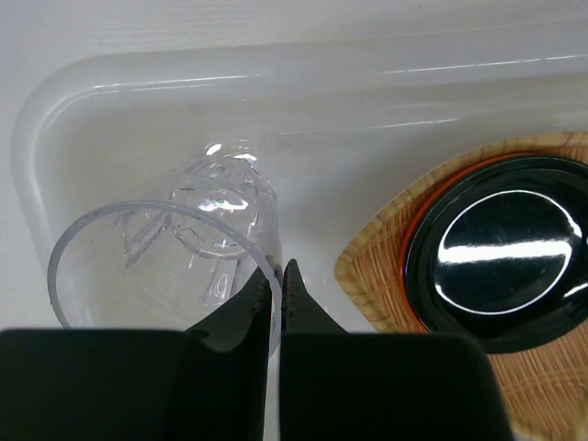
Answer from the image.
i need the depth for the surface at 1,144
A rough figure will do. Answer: 0.25 metres
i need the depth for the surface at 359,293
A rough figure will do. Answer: 0.24 metres
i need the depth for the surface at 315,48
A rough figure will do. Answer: 0.24 metres
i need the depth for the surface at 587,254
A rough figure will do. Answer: 0.24 metres
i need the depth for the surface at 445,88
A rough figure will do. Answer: 0.24 metres
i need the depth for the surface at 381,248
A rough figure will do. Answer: 0.25 metres
